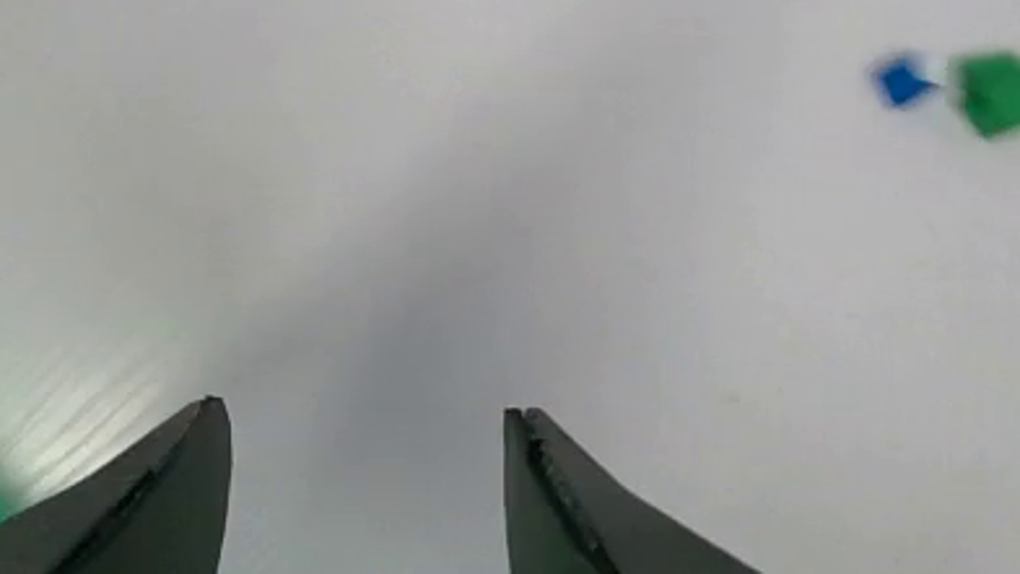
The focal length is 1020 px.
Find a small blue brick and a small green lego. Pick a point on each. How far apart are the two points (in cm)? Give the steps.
Small blue brick: at (901, 79), depth ~ 36.5 cm
Small green lego: at (1005, 92), depth ~ 37.1 cm
Offset across the image ~ 4.2 cm
Depth offset = 37.1 - 36.5 = 0.6 cm
Distance = sqrt(offset across the image**2 + depth offset**2) = sqrt(4.2**2 + 0.6**2) = 4.2 cm
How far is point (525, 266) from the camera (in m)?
0.33
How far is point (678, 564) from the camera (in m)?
0.09
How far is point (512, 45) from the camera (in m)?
0.34
